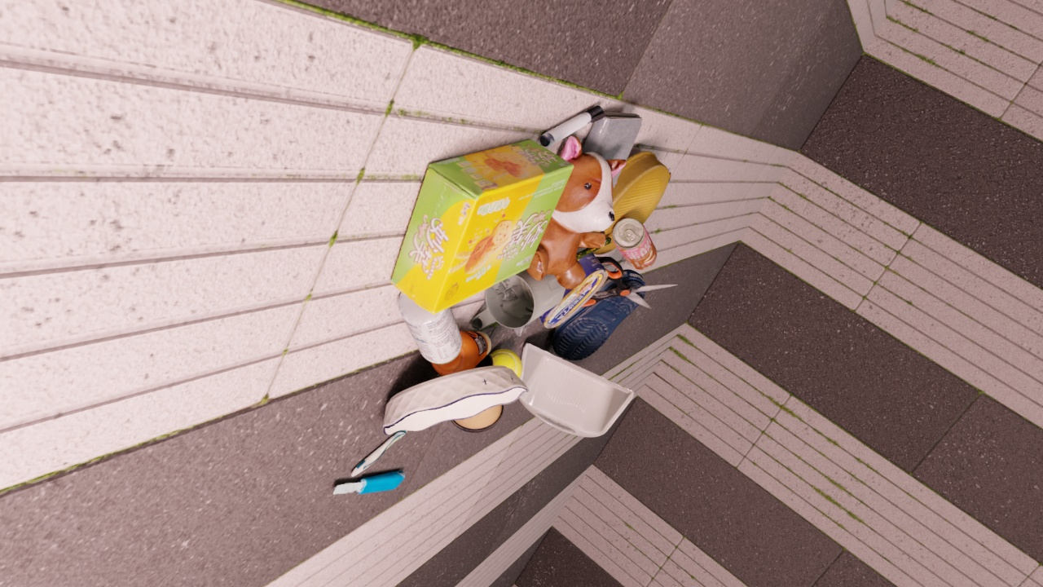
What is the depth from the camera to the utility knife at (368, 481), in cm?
114.4
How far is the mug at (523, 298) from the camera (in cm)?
112.0
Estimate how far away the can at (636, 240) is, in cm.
130.2
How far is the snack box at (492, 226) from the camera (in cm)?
86.3
